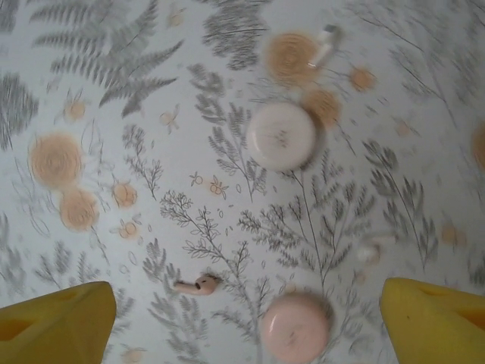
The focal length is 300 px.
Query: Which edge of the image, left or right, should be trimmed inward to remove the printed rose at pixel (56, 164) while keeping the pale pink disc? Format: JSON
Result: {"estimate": "left"}
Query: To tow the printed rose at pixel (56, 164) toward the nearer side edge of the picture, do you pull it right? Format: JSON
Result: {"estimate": "no"}
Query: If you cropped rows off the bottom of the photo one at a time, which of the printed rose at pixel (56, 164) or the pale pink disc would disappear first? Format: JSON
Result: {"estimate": "the pale pink disc"}
